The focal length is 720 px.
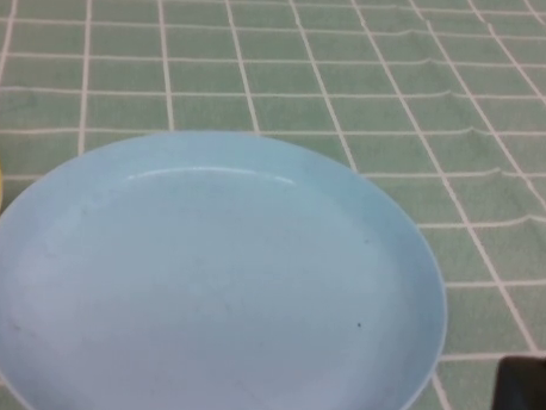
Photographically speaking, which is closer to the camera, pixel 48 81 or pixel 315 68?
pixel 48 81

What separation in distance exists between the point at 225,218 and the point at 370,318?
0.08 m

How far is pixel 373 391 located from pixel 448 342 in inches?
1.99

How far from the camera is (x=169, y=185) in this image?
1.142ft

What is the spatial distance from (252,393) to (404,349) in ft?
0.21

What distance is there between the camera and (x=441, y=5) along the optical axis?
53.7 centimetres

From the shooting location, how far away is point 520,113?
44.9cm

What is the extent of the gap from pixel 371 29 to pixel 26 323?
1.047 feet

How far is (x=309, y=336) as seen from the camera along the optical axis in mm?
296

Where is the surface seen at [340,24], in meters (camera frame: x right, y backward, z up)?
(0.046, -0.495, 0.124)

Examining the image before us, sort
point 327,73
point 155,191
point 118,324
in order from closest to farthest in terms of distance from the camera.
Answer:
point 118,324 < point 155,191 < point 327,73

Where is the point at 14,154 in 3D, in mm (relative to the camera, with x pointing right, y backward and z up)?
(-127, -353, 25)

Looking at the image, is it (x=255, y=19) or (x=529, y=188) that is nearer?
(x=529, y=188)

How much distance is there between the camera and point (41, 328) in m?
0.28

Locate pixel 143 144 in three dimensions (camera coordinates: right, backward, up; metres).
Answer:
(-0.063, -0.348, 0.029)

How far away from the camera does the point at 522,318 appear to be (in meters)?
0.33

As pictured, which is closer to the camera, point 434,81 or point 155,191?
point 155,191

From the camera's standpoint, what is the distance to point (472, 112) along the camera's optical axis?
1.449ft

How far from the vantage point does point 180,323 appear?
291 mm

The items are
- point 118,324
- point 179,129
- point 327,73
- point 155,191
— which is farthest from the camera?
point 327,73

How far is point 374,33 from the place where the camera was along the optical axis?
49.3 centimetres

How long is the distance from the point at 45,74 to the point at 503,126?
0.27 metres

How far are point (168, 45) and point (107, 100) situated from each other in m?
0.07
